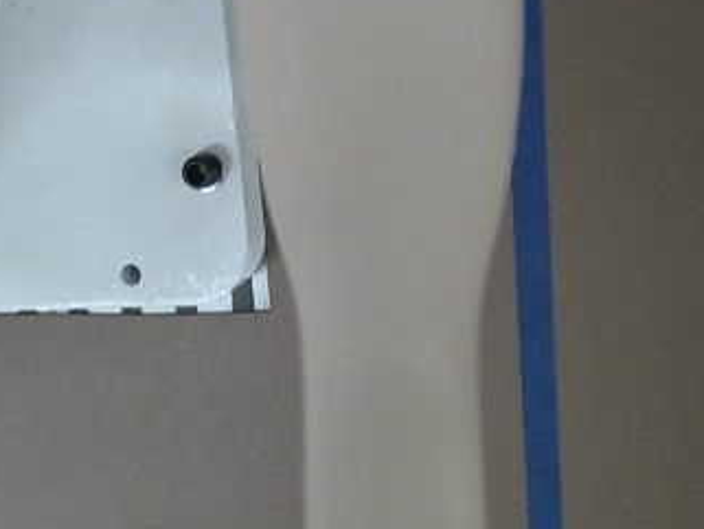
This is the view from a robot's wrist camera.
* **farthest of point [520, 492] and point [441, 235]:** point [520, 492]
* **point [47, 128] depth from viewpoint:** 30.7 cm
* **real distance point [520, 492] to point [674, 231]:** 8.8 cm
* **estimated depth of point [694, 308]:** 27.7 cm
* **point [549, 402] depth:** 29.3 cm
